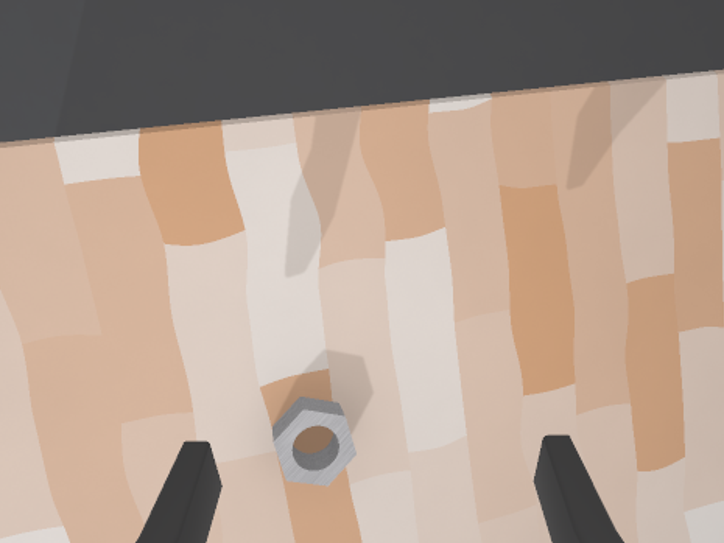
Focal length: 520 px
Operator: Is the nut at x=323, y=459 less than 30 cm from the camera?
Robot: yes
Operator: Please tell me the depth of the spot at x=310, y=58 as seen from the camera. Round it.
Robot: ~83 cm
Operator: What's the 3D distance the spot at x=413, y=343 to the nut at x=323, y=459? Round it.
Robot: ~5 cm
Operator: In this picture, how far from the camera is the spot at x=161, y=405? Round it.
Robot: ~18 cm
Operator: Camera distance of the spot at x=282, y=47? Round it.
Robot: ~82 cm
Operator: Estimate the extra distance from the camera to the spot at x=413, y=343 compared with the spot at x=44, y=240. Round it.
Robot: ~3 cm
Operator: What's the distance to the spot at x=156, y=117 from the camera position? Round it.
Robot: ~80 cm
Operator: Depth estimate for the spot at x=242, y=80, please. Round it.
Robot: ~82 cm
